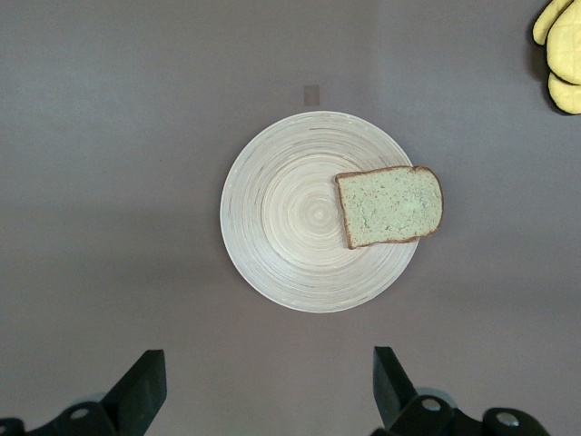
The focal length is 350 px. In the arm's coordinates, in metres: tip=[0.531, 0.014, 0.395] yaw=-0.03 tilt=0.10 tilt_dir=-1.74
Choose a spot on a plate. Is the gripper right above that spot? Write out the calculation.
Plate: pixel (281, 213)
Spot straight below the gripper: (290, 214)
Gap right in the image ≈ -0.013 m
Gap up in the image ≈ 0.002 m
Image right, in the arm's axes = (cos(yaw), sin(yaw)) = (cos(-0.03), sin(-0.03)) = (1.000, -0.030)
Image up, in the arm's axes = (-sin(yaw), cos(yaw)) = (0.030, 1.000)
Move = gap right × image right + gap up × image up = -0.013 × (1.000, -0.030) + 0.002 × (0.030, 1.000) = (-0.013, 0.002) m
New position = tip + move = (0.531, 0.014) + (-0.013, 0.002) = (0.518, 0.016) m
Distance to move = √((-0.013)² + 0.002²) = 0.013 m
Lined up (within 0.02 m)? 0.013 < 0.02, so yes
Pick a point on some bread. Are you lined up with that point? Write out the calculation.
Bread: pixel (392, 204)
Spot straight below the gripper: (290, 214)
Gap right in the image ≈ 0.149 m
Gap up in the image ≈ 0.018 m
Image right, in the arm's axes = (cos(yaw), sin(yaw)) = (cos(-0.03), sin(-0.03)) = (1.000, -0.030)
Image up, in the arm's axes = (-sin(yaw), cos(yaw)) = (0.030, 1.000)
Move = gap right × image right + gap up × image up = 0.149 × (1.000, -0.030) + 0.018 × (0.030, 1.000) = (0.150, 0.014) m
New position = tip + move = (0.531, 0.014) + (0.150, 0.014) = (0.681, 0.028) m
Distance to move = √(0.150² + 0.014²) = 0.151 m
Lined up (within 0.02 m)? 0.151 ≥ 0.02, so no
